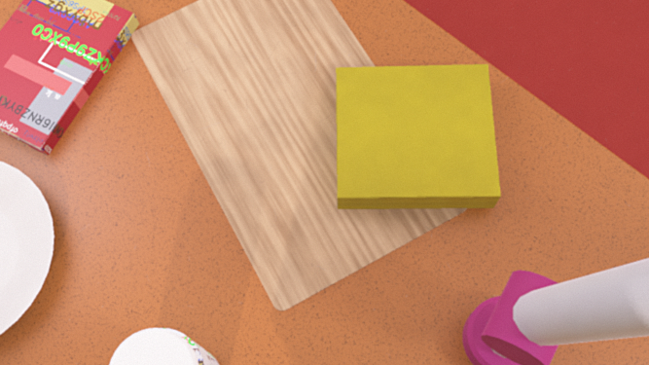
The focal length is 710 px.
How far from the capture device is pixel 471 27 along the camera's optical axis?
1.831 meters

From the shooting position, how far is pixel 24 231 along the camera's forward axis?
2.317 ft

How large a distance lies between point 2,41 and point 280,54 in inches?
12.19

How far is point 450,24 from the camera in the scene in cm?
183.6

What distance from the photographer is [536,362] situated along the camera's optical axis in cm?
54.1

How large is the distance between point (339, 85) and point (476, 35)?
1194 mm

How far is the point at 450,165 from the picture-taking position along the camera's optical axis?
0.688 metres

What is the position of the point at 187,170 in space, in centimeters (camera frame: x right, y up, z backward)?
(-14.4, 1.2, -73.4)

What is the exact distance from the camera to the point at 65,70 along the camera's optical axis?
0.756 metres

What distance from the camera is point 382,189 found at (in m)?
0.682

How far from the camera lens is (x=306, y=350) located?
0.665 m

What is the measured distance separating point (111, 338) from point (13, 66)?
12.58 inches

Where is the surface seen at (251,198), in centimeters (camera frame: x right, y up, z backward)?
(-7.5, -1.6, -72.0)

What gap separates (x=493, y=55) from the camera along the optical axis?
180.0 cm

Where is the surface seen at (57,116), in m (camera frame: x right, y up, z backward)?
(-0.282, 0.070, -0.736)

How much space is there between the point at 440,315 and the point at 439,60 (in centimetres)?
27.7
